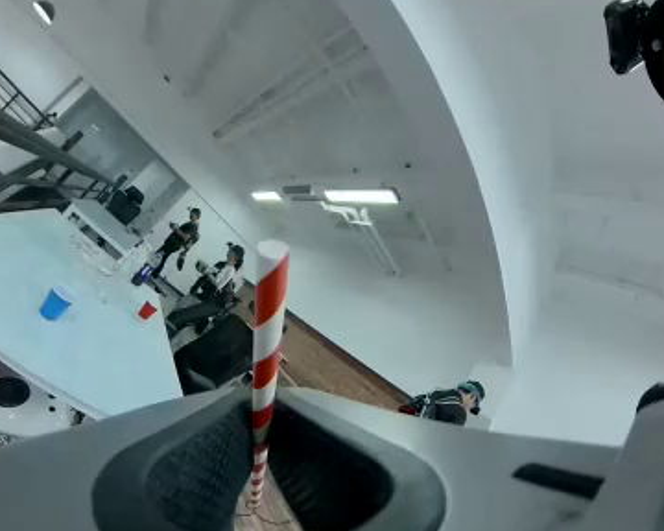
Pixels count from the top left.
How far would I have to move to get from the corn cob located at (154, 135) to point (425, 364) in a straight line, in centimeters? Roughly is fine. This photo doesn't show any corn cob.
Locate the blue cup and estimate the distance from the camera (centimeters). (54, 306), 45 centimetres
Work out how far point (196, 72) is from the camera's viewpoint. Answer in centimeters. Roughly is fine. About 424 centimetres.
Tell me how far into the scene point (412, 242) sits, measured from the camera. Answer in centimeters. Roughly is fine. About 480 centimetres.
